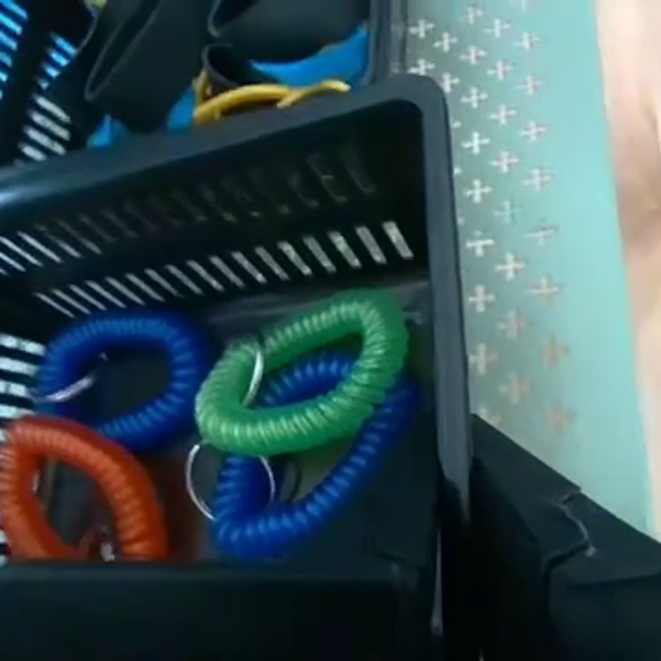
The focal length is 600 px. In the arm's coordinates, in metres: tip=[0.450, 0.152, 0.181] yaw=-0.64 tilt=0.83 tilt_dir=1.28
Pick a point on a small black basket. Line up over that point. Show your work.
Small black basket: at (226, 222)
Spot straight below the gripper: (552, 536)
Error right in the image ≈ -0.050 m
Error up in the image ≈ 0.055 m
Image right, in the arm's axes = (cos(yaw), sin(yaw)) = (cos(-0.64), sin(-0.64)) = (0.802, -0.597)
Image up, in the arm's axes = (-sin(yaw), cos(yaw)) = (0.597, 0.802)
Move = error right × image right + error up × image up = -0.050 × (0.802, -0.597) + 0.055 × (0.597, 0.802) = (-0.007, 0.074) m
Target = tip + move = (0.450, 0.152) + (-0.007, 0.074) = (0.443, 0.226) m
Distance to move = √((-0.007)² + 0.074²) = 0.074 m
Already lined up (within 0.02 m)? 0.074 ≥ 0.02, so no
